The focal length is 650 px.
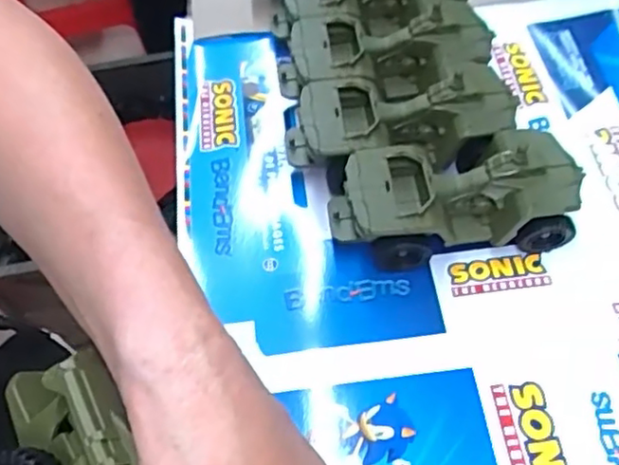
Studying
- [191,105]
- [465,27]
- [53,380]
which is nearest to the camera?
[53,380]

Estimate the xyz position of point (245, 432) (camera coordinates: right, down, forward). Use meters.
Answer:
(-0.018, 0.057, 0.184)

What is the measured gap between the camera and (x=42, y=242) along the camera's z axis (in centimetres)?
22.8

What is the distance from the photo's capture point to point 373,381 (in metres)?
0.477

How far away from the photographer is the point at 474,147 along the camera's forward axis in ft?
1.738

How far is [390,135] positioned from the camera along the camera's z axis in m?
0.542

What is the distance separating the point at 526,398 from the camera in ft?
1.532

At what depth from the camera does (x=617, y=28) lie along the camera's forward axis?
65.2 cm

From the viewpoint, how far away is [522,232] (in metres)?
0.496

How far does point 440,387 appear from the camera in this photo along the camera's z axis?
0.474 m

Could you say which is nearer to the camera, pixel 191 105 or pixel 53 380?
pixel 53 380

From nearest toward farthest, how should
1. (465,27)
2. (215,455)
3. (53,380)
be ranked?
(215,455) < (53,380) < (465,27)

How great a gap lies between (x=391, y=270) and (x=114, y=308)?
0.344 m

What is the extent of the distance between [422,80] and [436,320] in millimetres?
224

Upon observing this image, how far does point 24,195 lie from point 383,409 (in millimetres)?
315

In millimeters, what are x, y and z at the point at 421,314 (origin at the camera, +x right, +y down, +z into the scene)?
(87, 64, 507)

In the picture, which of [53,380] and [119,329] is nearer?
[119,329]

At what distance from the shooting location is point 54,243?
22.0cm

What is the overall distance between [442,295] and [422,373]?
67 mm

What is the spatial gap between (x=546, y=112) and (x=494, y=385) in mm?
272

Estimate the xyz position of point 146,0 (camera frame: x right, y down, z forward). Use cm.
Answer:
(-27.3, -38.8, 108.4)

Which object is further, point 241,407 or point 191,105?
point 191,105

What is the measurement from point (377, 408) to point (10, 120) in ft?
1.071
